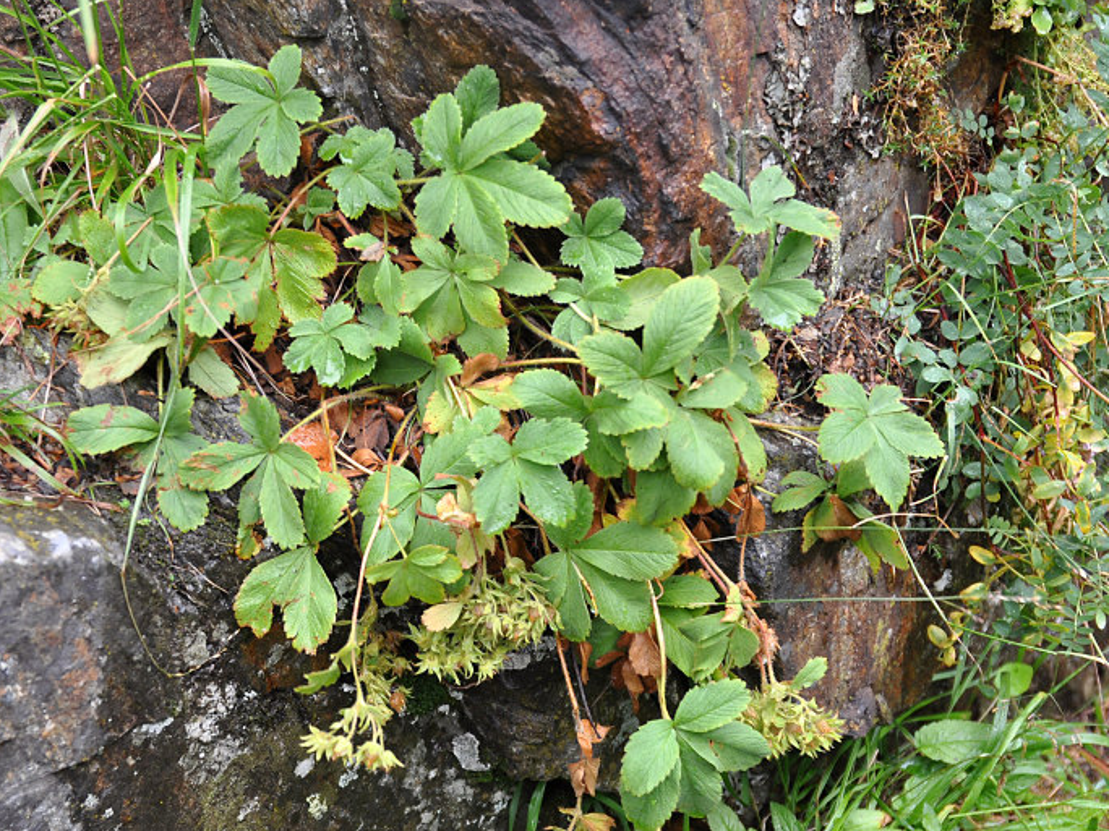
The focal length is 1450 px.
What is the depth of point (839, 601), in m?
0.599
